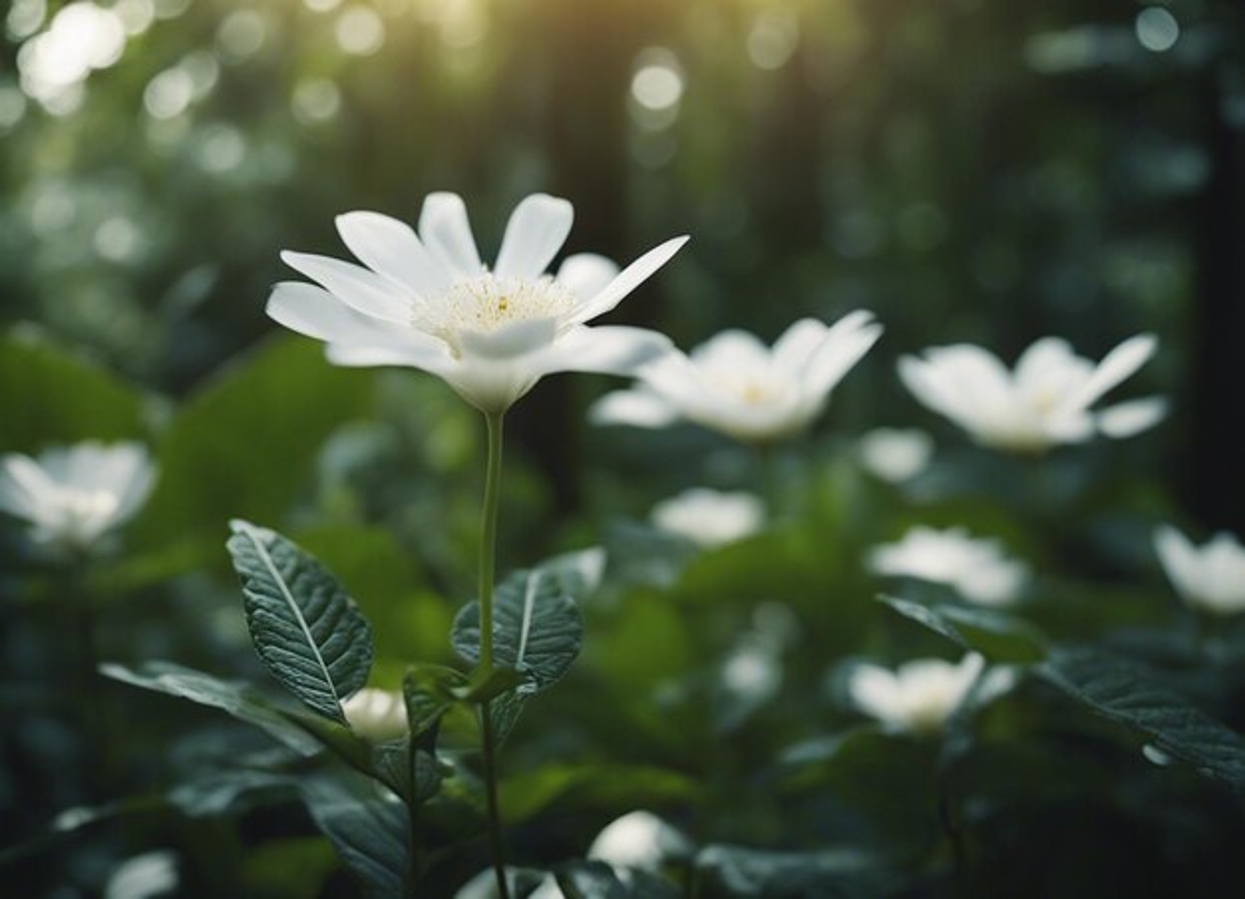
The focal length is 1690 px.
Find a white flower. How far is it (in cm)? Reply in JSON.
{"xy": [468, 301], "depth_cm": 30.7}
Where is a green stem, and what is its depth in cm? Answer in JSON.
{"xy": [490, 541], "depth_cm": 27.9}
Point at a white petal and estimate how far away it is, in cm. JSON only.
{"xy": [335, 319], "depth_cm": 27.2}
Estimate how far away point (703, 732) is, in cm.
42.4
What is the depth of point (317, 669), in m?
0.288
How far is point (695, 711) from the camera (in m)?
0.428
